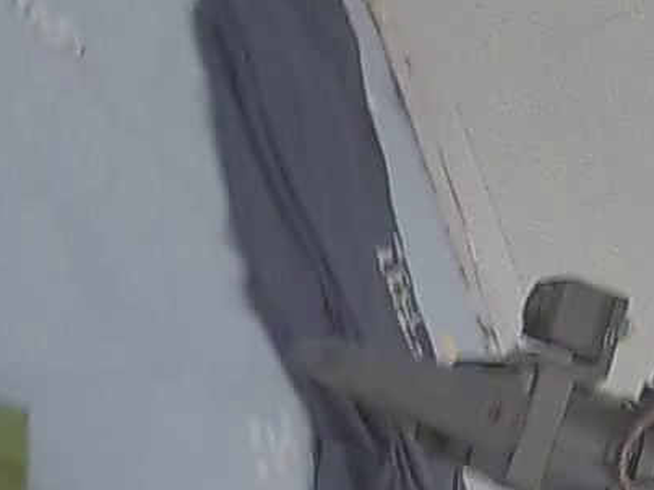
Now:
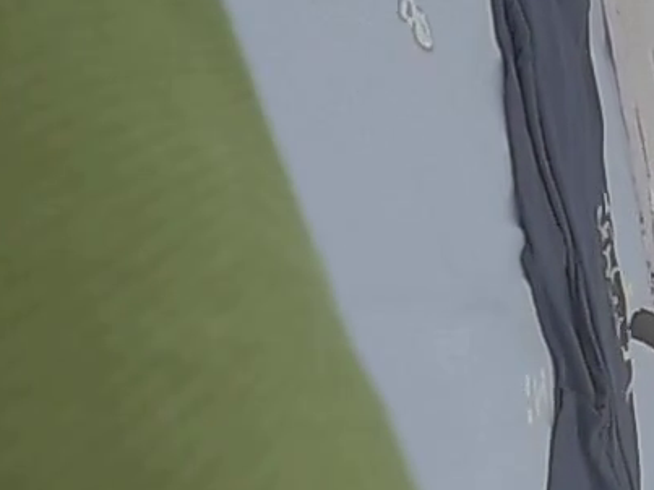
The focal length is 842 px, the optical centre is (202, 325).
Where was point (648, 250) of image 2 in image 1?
[474, 303]
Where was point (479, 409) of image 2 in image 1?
[161, 455]
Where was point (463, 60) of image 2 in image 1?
[139, 74]
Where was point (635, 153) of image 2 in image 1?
[446, 204]
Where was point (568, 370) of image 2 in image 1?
[330, 417]
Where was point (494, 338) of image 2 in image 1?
[188, 373]
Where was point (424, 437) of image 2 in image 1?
[45, 480]
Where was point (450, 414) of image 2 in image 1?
[98, 456]
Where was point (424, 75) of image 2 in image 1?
[65, 79]
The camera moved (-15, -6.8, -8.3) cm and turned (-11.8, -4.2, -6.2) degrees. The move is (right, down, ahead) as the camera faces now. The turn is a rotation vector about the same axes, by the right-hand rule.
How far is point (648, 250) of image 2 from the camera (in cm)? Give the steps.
Match in image 1: (474, 303)
Lens distortion: too large to triangulate
Depth ≈ 85.2 cm
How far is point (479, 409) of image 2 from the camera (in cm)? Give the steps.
Match in image 1: (161, 455)
Lens distortion: too large to triangulate
Depth ≈ 46.4 cm
